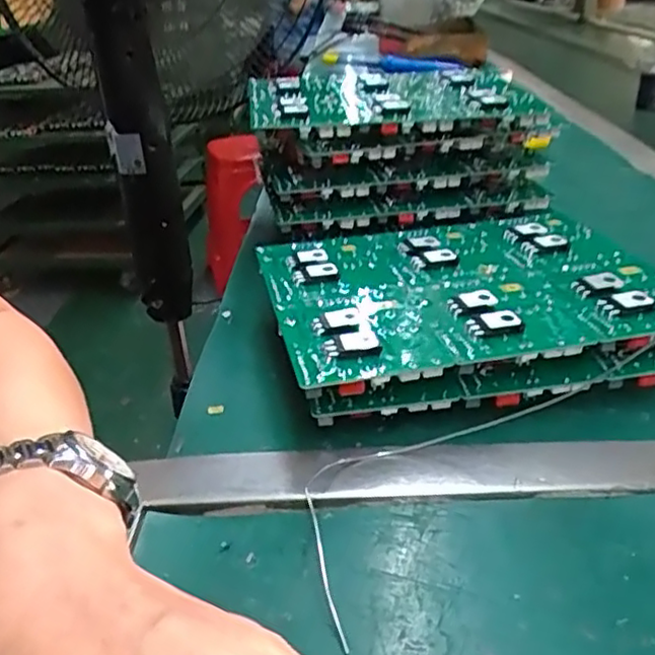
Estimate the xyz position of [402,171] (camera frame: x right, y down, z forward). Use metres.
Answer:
(0.057, -0.119, 0.508)

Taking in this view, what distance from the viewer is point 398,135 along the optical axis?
0.481 metres

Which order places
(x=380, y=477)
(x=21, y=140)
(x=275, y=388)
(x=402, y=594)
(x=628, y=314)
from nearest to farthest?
1. (x=402, y=594)
2. (x=380, y=477)
3. (x=628, y=314)
4. (x=275, y=388)
5. (x=21, y=140)

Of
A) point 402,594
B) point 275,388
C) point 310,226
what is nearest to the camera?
point 402,594

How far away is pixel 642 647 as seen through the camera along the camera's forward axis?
0.231m

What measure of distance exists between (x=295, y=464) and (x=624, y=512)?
0.473 feet

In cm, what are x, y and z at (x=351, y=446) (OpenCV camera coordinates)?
(1.2, 5.8, 32.4)

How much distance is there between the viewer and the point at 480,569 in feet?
0.857

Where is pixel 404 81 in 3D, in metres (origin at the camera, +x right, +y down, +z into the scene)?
(0.065, -0.208, 0.563)

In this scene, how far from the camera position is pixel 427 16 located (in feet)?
5.386

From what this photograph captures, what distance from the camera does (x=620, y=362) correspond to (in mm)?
329

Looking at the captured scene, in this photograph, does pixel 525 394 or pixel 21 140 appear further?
pixel 21 140

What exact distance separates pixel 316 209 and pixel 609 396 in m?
0.257

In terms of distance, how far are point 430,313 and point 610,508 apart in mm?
126

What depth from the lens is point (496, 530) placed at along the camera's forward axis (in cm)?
27.6

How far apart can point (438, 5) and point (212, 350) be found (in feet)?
5.005

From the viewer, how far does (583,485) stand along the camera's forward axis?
292 millimetres

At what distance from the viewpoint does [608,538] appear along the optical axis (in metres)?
0.269

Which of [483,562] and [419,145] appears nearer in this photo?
[483,562]

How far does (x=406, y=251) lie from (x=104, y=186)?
2.019 metres

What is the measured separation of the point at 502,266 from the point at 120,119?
1.732 feet

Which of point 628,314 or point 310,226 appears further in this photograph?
point 310,226

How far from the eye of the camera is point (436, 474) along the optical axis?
0.998ft
